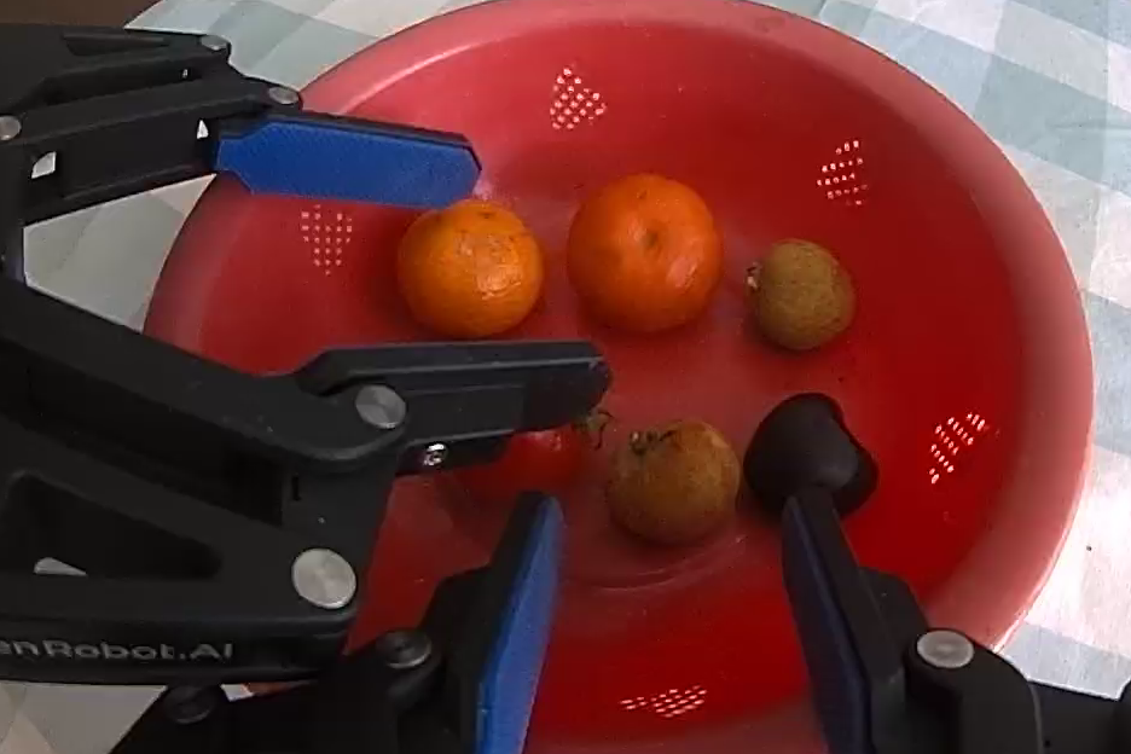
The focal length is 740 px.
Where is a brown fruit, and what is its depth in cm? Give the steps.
Location: (796, 288)
Edges: (764, 256), (834, 337)
Apparent size = sqrt((834 - 764)**2 + (337 - 256)**2) = 107 px
Actual size ~ 2.7 cm
Distance = focal length * actual size / apparent size = 740 * 2.7 / 107 = 18.7 cm
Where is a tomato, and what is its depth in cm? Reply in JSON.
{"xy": [541, 463], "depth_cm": 15.5}
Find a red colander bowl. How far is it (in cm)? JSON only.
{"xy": [676, 713], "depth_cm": 11.0}
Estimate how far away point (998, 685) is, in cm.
6.9
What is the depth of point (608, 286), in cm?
18.0
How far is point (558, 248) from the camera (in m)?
0.208
